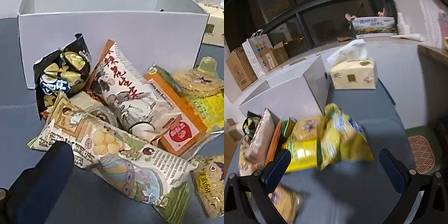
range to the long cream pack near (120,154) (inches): 9
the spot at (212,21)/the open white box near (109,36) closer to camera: open white box near (109,36)
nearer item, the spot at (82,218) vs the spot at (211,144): spot at (82,218)
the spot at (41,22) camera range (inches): 11
